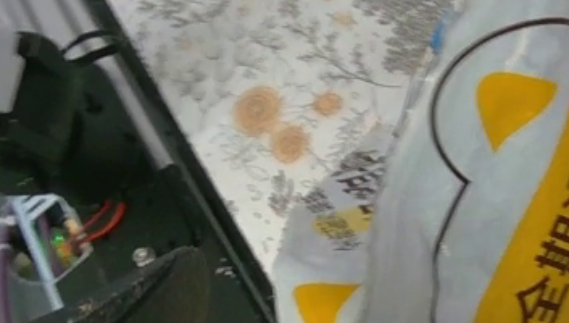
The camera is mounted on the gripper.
I need the actual distance from the surface at column 466, row 34 to the surface at column 416, row 272, not the on-screen one.
[A] 25.0 cm [B] 6.3 cm [C] 49.8 cm [D] 12.5 cm
[B]
From where this photo was taken, how far away is the surface at column 10, row 167?
[A] 73.3 cm [B] 44.9 cm [C] 119.7 cm
[B]
What's the distance from my viewpoint to the surface at column 471, row 81?
[A] 95.7 cm [B] 54.3 cm [C] 17.5 cm [D] 30.8 cm
[C]
Say the depth of the surface at column 318, row 173.
[A] 217.5 cm [B] 102.3 cm [C] 48.1 cm [D] 22.7 cm
[C]
Is the surface at column 332, row 247 less than 10 cm out from the lens?
[A] Yes [B] No
[B]
